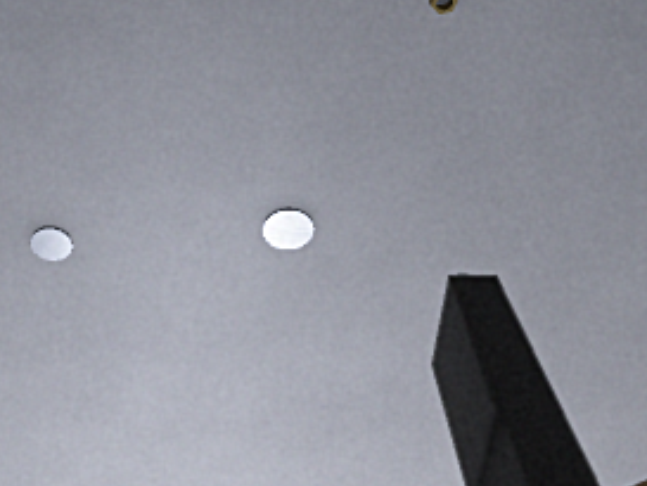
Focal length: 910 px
1. Which of the two, the nut seen at [449, 5] or the coin seen at [287, 228], is further from the camera? Tell me briefly.
The coin is deeper.
2. Which of the two, point [479, 88] or point [129, 337], is further from the camera? Tell me briefly.
Point [129, 337] is deeper.
3. Which of the two, point [81, 299] or point [404, 420], is further from the camera? Tell me briefly.
Point [404, 420] is deeper.
